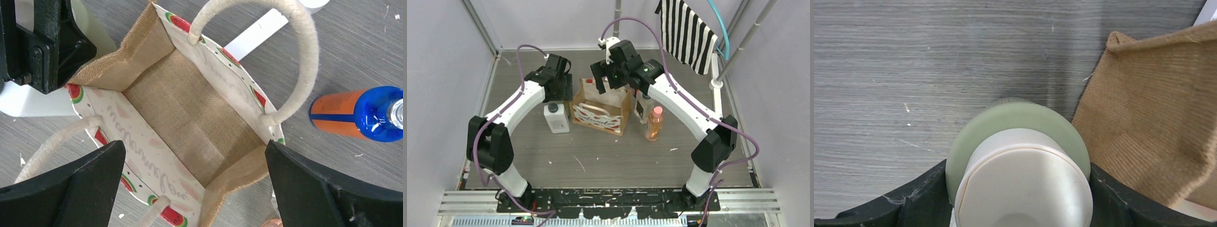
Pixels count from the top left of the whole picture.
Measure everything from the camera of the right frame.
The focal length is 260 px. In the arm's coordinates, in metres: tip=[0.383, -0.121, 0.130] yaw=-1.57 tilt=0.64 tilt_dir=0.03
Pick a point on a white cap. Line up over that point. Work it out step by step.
White cap: at (1019, 199)
Going straight down, the gripper lands at: (1017, 166)
Offset right in the image ≈ 0.003 m
Offset up in the image ≈ 0.006 m (measured parallel to the ground, though from here the point appears below the landing spot)
Image right, in the arm's axes = (cos(yaw), sin(yaw)) = (cos(-1.57), sin(-1.57)) = (0.001, -1.000)
Image up, in the arm's axes = (-sin(yaw), cos(yaw)) = (1.000, 0.001)
Move = offset right × image right + offset up × image up = 0.003 × (0.001, -1.000) + 0.006 × (1.000, 0.001) = (0.006, -0.003) m
Target = tip + move = (0.383, -0.121) + (0.006, -0.003) = (0.389, -0.124) m
Length of the move = √(0.006² + (-0.003)²) = 0.007 m
Lined up before moving (within 0.02 m)? 0.007 < 0.02, so yes
